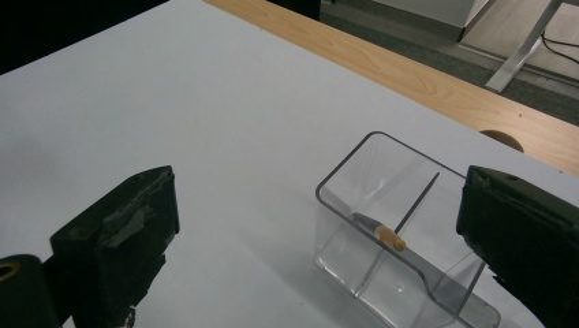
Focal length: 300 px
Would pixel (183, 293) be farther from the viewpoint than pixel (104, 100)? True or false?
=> false
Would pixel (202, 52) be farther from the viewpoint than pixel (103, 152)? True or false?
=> true
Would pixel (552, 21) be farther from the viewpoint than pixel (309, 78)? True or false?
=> true
